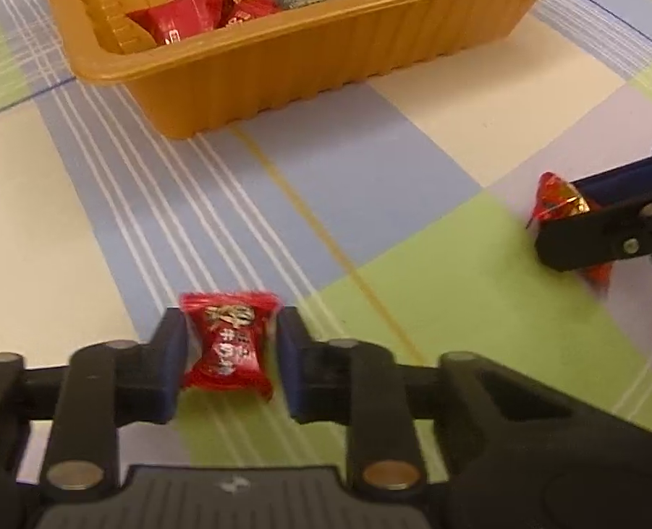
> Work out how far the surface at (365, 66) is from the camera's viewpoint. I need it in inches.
approximately 9.6 in
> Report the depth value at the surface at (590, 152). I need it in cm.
approximately 23.7 cm
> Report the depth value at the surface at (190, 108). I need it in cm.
approximately 20.8 cm
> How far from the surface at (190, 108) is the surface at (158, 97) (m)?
approximately 0.018 m
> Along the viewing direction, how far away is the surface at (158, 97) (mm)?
approximately 192 mm
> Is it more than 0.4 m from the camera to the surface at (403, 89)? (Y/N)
N
